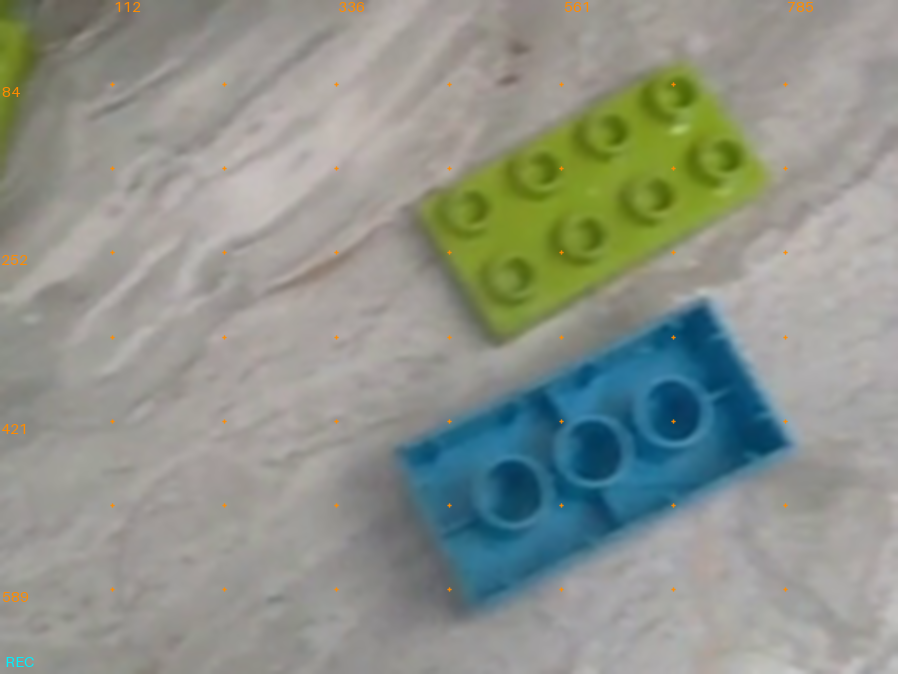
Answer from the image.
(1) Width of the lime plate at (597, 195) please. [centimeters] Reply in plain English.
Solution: Approximately 3.3cm.
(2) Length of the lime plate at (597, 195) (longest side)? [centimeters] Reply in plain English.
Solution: Looks like 6.5cm.
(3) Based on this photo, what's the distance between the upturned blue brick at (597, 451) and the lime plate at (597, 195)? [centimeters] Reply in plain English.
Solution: approx 5.2cm
